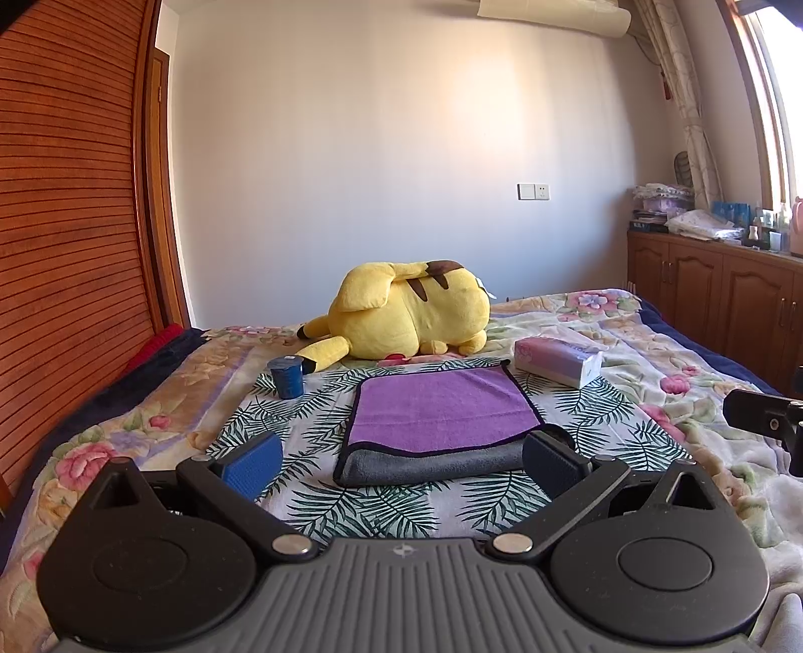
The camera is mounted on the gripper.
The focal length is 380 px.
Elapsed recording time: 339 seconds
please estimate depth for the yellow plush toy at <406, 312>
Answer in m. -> 0.863
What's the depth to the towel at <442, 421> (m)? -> 0.551
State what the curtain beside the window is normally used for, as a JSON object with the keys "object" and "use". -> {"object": "curtain", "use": "covering a window to block light and give privacy"}
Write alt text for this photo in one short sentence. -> A robot gripper faces a bed with floral bedding, a purple cloth and a large yellow plush toy.
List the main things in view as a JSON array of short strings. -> ["yellow plush toy", "purple cloth with black edging", "leaf-print cloth", "blue cup-shaped container", "pink and white pack", "floral bedding", "wooden cabinet", "curtain", "window", "wall switch plate", "robot gripper"]
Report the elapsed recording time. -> 339 seconds
